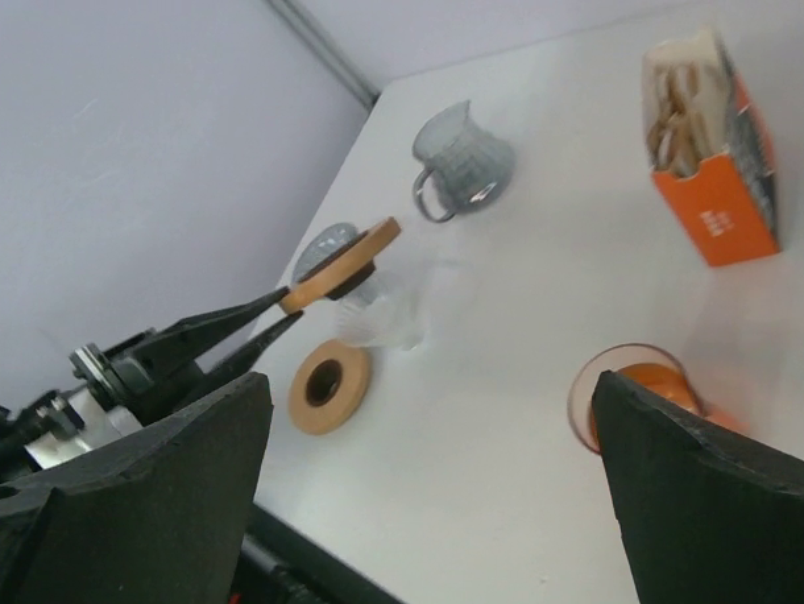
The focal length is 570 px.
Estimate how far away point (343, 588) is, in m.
0.539
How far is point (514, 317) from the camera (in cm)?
57.0
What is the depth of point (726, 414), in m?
0.409
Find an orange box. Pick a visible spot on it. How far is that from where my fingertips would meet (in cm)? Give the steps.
Where the fingertips would meet: at (432, 381), depth: about 14.9 cm
Orange box: at (707, 137), depth: about 38.6 cm
Forward = object depth - fingertip depth = 38.6 - 14.9 = 23.7 cm
Right of the fingertips: about 18.5 cm
Down from the fingertips: about -13.9 cm
Total distance = sqrt(forward^2 + right^2 + down^2) = sqrt(23.7^2 + 18.5^2 + (-13.9)^2) = 33.1 cm
